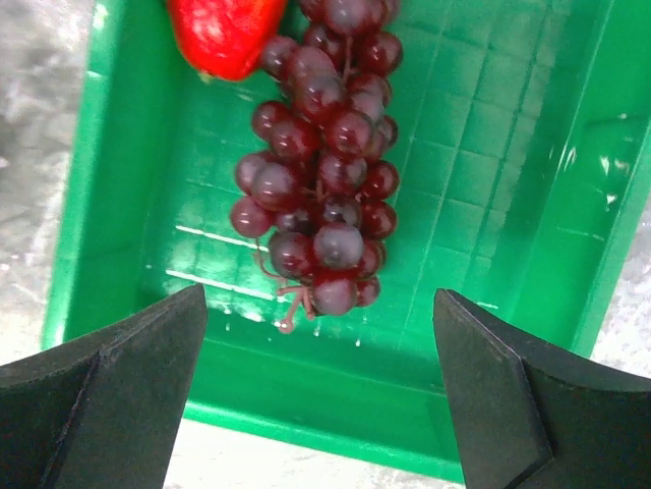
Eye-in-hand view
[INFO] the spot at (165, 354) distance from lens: 0.116m
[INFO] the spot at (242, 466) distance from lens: 0.282m
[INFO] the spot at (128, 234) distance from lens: 0.231m
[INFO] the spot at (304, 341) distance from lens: 0.264m
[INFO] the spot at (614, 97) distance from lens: 0.209m
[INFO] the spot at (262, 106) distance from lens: 0.213m
